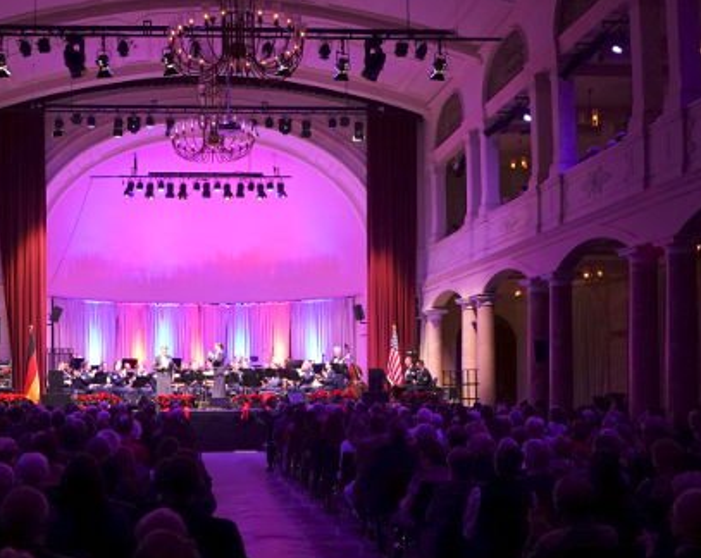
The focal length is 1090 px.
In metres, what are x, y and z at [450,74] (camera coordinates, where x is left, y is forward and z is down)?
(-2.23, 25.10, -4.62)

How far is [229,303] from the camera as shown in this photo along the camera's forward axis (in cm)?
3437

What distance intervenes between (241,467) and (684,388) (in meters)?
7.41

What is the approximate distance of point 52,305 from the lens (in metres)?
29.5

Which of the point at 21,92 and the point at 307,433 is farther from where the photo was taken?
the point at 21,92

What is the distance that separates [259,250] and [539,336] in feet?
53.9

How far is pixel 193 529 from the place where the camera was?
5.04m

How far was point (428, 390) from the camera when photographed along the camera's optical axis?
23.2 meters

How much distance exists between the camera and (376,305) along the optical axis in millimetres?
28119

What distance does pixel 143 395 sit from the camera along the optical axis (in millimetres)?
24080

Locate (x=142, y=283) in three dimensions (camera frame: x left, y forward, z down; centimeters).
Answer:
(660, 3399, 14)

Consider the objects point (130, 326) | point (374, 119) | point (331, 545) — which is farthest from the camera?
point (130, 326)

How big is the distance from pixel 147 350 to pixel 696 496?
102 feet

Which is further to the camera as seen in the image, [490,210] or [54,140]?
[54,140]

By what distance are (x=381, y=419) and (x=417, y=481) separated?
324cm

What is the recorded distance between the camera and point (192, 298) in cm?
3418

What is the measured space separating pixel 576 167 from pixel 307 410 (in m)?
6.35

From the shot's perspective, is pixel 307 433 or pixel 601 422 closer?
pixel 601 422

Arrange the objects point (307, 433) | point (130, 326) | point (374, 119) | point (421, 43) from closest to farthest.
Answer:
point (307, 433)
point (421, 43)
point (374, 119)
point (130, 326)

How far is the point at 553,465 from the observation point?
22.6 feet

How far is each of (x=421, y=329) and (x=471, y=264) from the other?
462cm

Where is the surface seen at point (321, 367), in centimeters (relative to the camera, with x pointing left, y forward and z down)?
(80, 2913, 238)

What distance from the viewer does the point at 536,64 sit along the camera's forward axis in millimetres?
19838
